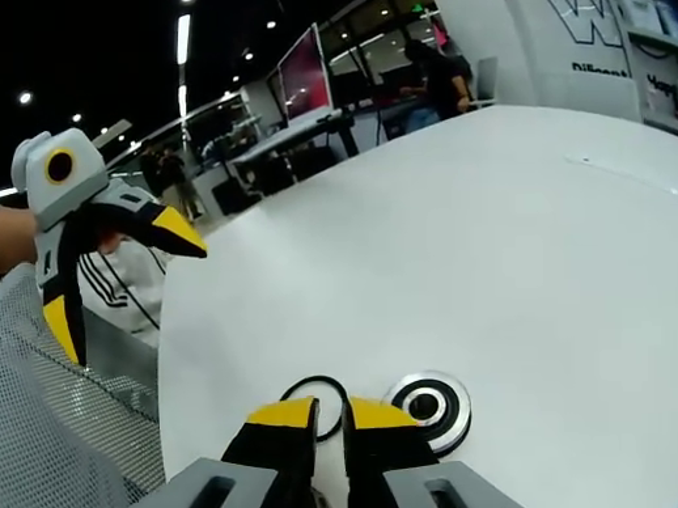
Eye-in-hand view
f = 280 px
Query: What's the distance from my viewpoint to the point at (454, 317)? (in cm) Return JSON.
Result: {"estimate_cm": 16.6}
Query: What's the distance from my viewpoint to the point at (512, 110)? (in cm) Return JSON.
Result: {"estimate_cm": 71.0}
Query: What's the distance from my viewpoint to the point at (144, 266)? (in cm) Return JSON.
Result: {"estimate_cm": 67.7}
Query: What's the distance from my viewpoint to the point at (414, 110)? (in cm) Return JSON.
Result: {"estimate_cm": 175.5}
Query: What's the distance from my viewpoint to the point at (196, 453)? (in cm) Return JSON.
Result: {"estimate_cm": 12.7}
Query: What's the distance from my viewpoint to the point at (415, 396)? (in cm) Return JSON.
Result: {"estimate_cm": 11.1}
